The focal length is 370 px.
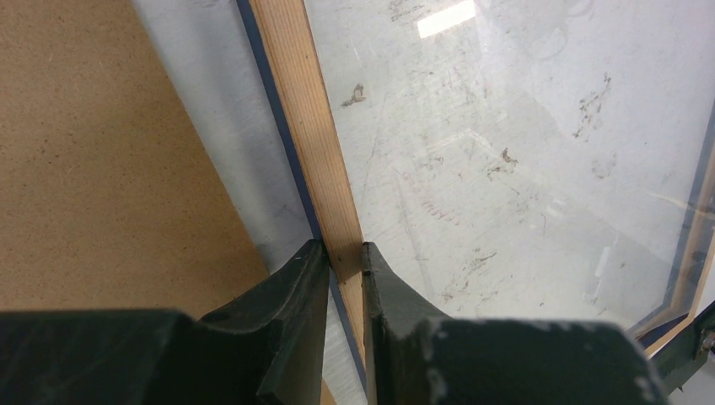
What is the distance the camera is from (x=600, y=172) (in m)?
0.237

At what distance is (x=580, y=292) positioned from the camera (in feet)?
0.928

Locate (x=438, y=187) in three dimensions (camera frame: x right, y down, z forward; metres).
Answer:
(0.041, -0.010, 0.180)

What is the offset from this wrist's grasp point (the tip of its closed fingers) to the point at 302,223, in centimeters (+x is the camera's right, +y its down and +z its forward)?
(-1.7, -1.0, 0.4)

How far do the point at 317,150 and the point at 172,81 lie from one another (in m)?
0.052

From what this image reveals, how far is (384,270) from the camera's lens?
0.107 meters

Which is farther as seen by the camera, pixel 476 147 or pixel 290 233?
pixel 476 147

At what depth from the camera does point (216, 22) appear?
0.114m

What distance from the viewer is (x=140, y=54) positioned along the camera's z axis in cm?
10.7

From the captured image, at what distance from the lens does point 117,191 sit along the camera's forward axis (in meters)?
0.117

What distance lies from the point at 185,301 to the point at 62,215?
0.051 metres

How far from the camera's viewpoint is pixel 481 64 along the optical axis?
16.5cm

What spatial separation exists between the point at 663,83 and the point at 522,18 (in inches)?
5.48

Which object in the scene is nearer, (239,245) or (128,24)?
(128,24)

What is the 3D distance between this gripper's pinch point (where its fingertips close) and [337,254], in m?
0.003

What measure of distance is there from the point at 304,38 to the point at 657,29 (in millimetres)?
218

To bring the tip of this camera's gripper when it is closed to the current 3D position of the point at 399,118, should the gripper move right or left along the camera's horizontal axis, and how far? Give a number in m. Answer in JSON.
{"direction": "right", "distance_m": 0.024}

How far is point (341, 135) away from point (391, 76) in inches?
1.23

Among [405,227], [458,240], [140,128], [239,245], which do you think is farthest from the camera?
[458,240]

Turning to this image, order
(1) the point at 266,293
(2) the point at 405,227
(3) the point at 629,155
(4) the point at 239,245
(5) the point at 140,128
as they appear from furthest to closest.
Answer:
(3) the point at 629,155 → (2) the point at 405,227 → (4) the point at 239,245 → (5) the point at 140,128 → (1) the point at 266,293

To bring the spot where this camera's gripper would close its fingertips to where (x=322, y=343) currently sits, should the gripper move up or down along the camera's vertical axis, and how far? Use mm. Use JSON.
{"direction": "down", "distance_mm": 28}

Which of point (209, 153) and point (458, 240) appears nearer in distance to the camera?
point (209, 153)

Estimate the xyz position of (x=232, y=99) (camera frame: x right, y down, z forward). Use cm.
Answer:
(-4.2, -3.7, 12.4)

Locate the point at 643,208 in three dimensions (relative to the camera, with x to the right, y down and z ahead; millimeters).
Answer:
(223, 1, 279)

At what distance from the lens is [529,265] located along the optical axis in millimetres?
239

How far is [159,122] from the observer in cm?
11.5

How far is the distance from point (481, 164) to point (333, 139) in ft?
0.290
